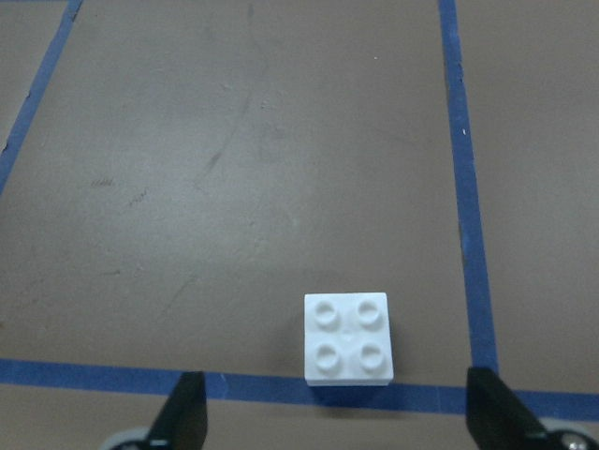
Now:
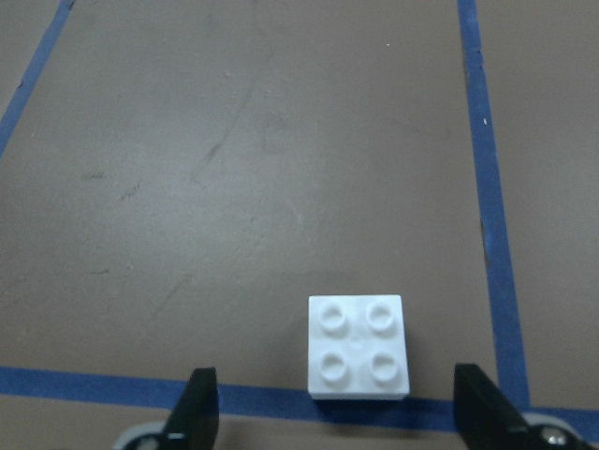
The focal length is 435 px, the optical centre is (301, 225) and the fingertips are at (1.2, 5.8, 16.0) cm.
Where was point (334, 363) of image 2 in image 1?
[327, 353]
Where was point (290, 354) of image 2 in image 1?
[288, 346]
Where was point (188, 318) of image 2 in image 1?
[195, 314]
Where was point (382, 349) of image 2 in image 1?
[370, 340]
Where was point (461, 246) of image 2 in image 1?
[441, 247]
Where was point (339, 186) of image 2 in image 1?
[331, 192]
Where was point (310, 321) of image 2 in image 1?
[305, 316]
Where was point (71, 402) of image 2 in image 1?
[90, 392]
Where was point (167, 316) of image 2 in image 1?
[175, 313]
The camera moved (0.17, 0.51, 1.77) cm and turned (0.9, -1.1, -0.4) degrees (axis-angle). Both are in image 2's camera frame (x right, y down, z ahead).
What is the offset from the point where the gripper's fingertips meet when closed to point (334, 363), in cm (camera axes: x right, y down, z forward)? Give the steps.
In image 1: (327, 353)
Lens distortion: small
With the camera's turn undone = (327, 353) rotated by (-0.9, 1.1, 0.4) degrees = (335, 361)
Parallax in y = 361 - 363 = -2 px, too small to triangulate
Depth by eye ≈ 14.0 cm
Right of the camera = (x - centre x) × depth / focal length = (334 - 301) × 14.0 / 435 = 1.1 cm
Down from the camera = (y - centre y) × depth / focal length = (363 - 225) × 14.0 / 435 = 4.4 cm
From the fingertips = (right, down, depth) - fingertips = (1.1, 4.4, 14.0) - (1.2, 5.8, 16.0) = (-0.1, -1.4, -2.0) cm
If I closed now, would that point be between the fingertips? maybe
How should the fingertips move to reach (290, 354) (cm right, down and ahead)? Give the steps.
In image 1: (288, 346)
Lens distortion: small
With the camera's turn undone = (288, 346) rotated by (-0.9, 1.1, 0.4) degrees = (295, 353)
Parallax in x = 295 - 290 = 5 px, too small to triangulate
Depth by eye ≈ 16.3 cm
Right of the camera = (x - centre x) × depth / focal length = (290 - 301) × 16.3 / 435 = -0.4 cm
Down from the camera = (y - centre y) × depth / focal length = (354 - 225) × 16.3 / 435 = 4.8 cm
From the fingertips = (right, down, depth) - fingertips = (-0.4, 4.8, 16.3) - (1.2, 5.8, 16.0) = (-1.6, -1.0, 0.3) cm
If I closed now, would that point be between the fingertips? yes
